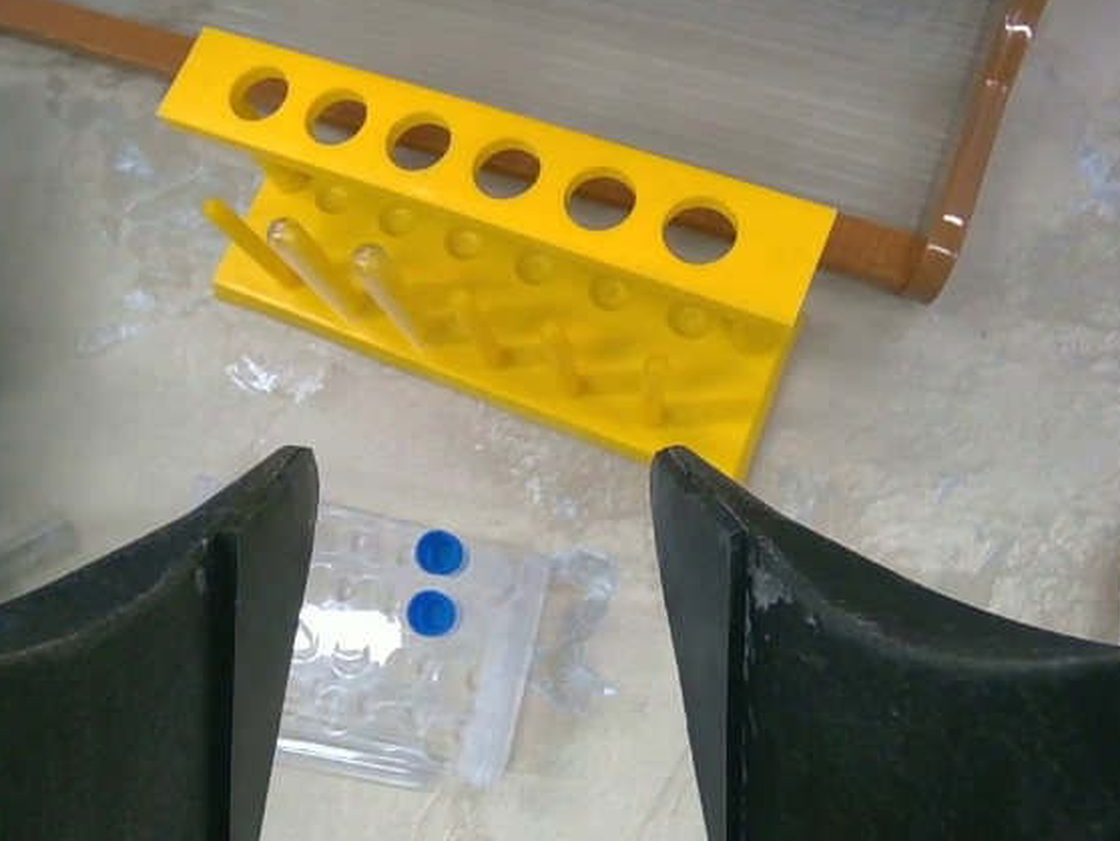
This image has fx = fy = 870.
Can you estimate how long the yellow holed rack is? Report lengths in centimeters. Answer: 22.8 centimetres
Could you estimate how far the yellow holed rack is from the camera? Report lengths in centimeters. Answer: 33.0 centimetres
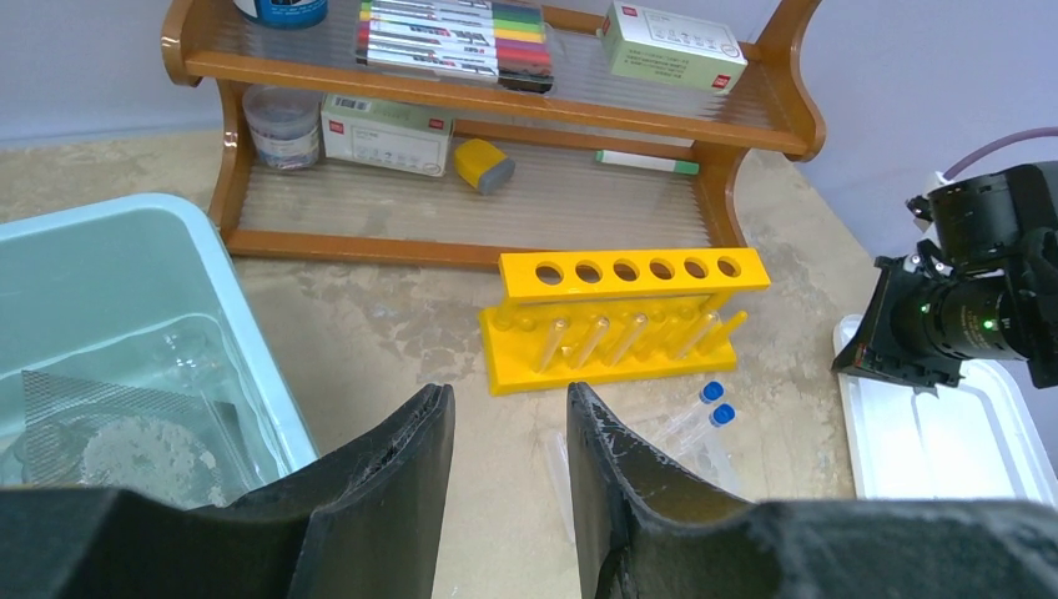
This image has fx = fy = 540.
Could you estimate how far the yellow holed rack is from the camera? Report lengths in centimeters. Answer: 42.9 centimetres
